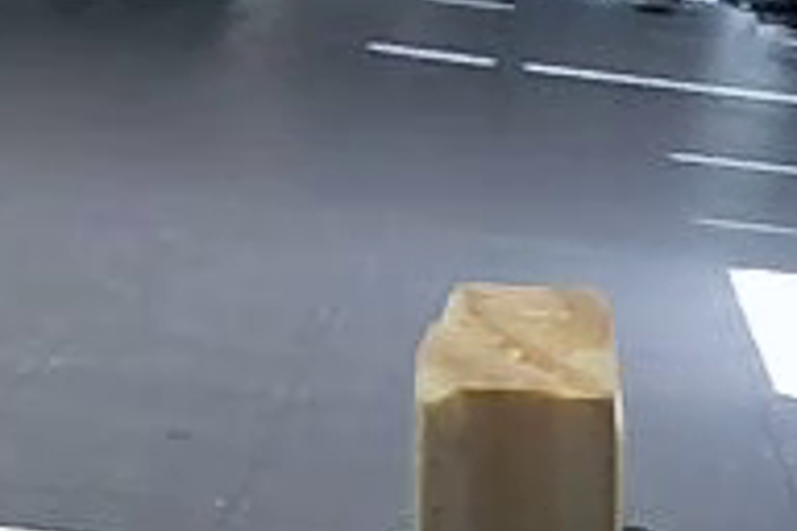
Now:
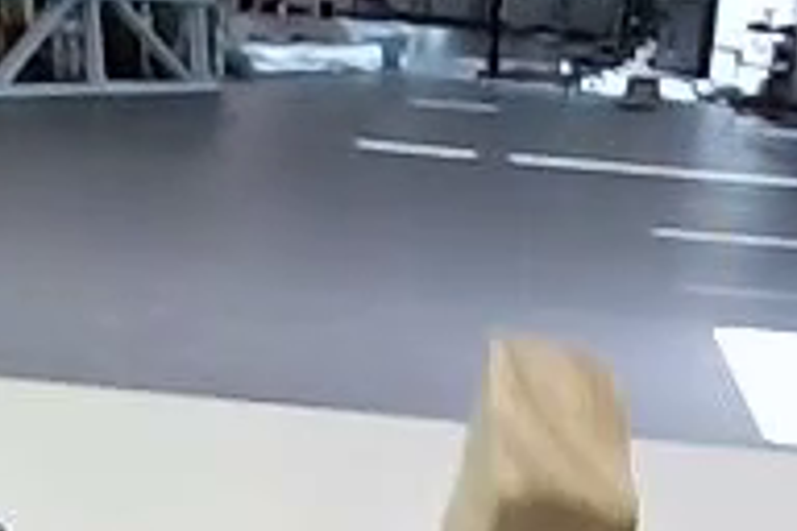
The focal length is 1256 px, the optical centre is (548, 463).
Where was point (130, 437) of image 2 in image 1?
out of view
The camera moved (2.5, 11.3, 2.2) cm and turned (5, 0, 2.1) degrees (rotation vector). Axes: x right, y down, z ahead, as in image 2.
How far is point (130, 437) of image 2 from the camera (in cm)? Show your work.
Match in image 1: out of view, so can't triangulate
Estimated depth ≈ 45.8 cm
